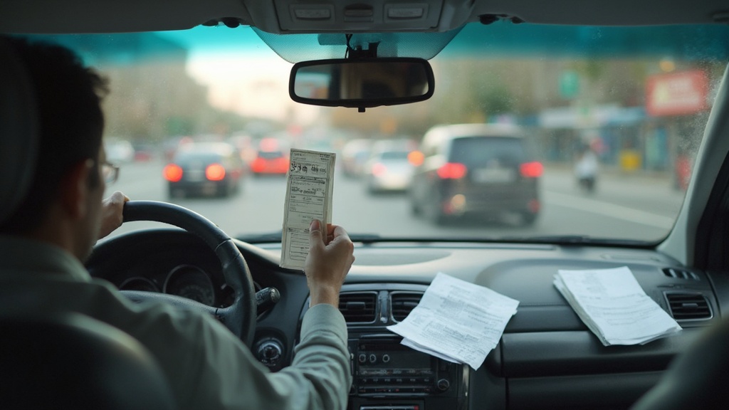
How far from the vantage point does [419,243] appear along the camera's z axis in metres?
4.27

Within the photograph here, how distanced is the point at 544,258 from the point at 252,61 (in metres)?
2.36

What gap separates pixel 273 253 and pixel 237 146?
12308 millimetres

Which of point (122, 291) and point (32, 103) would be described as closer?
point (32, 103)

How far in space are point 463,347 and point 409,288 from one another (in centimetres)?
48

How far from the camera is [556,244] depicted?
4246 millimetres

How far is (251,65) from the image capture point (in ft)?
16.0

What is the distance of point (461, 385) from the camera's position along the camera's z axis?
3.10 meters

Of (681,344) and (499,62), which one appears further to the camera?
(499,62)

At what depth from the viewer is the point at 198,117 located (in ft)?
18.5

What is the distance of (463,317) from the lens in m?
3.22

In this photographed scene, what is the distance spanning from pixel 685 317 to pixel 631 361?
18.7 inches

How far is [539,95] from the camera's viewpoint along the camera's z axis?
5926 millimetres

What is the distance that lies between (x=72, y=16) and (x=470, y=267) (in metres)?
2.40

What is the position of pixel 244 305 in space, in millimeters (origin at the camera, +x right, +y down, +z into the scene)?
(-439, 366, 2422)

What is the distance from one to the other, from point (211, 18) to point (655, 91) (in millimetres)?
8821

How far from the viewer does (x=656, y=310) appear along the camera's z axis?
349 cm

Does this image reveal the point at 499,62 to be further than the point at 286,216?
Yes

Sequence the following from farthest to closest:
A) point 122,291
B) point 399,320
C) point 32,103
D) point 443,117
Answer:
1. point 443,117
2. point 399,320
3. point 122,291
4. point 32,103

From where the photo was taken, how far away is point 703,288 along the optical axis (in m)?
3.71

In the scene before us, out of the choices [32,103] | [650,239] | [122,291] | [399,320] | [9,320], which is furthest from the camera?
[650,239]

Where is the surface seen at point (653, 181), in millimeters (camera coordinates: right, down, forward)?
(6477, -534, 14812)

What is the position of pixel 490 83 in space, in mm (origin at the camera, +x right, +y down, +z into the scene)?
(894, -859, 4684)
